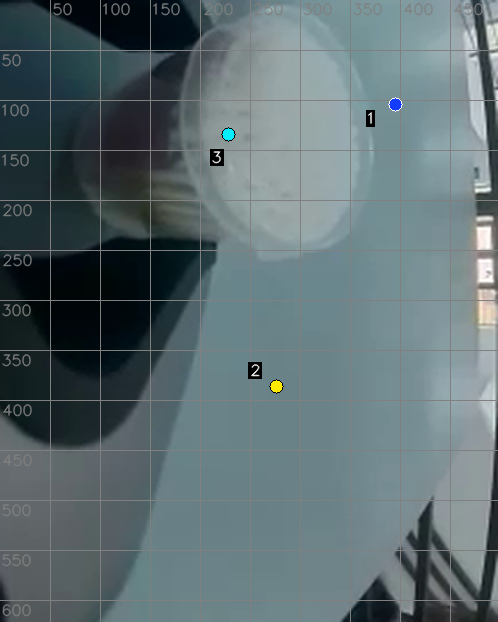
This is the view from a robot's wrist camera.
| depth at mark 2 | 21.2 centimetres |
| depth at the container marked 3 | 6.4 centimetres |
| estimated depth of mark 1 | 28.8 centimetres |
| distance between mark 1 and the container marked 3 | 31.9 centimetres |
